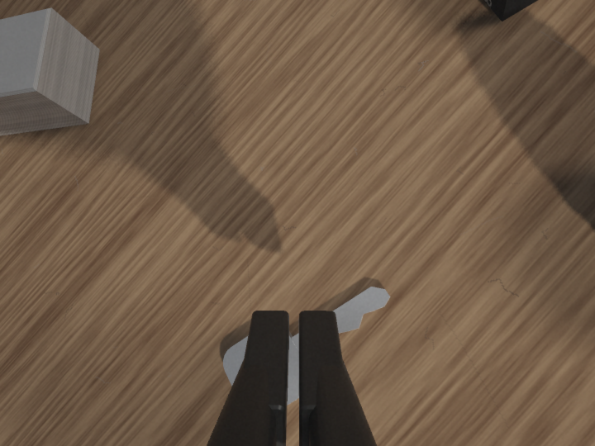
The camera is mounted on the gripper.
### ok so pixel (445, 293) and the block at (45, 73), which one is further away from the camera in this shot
the block at (45, 73)

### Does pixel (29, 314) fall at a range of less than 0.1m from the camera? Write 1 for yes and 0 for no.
0

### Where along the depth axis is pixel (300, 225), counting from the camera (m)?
around 0.147m

